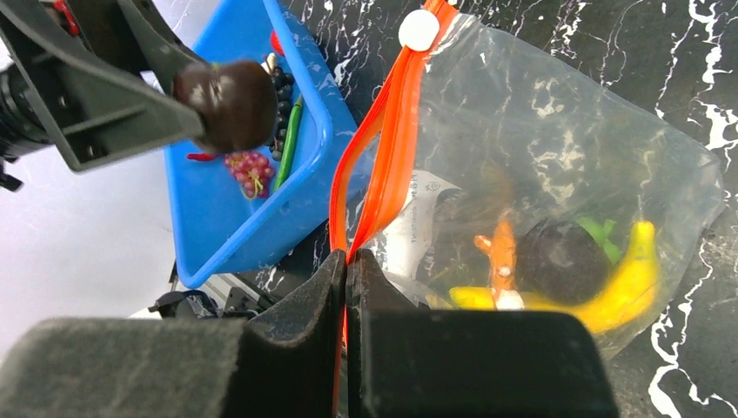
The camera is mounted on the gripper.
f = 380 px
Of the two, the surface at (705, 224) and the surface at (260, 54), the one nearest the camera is the surface at (705, 224).
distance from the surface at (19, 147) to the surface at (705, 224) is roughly 50.5 cm
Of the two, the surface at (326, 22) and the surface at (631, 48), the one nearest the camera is the surface at (631, 48).
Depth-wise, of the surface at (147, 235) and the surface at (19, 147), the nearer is the surface at (19, 147).
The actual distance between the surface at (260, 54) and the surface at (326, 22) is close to 12.9 cm.
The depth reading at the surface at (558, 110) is 35.2 cm.
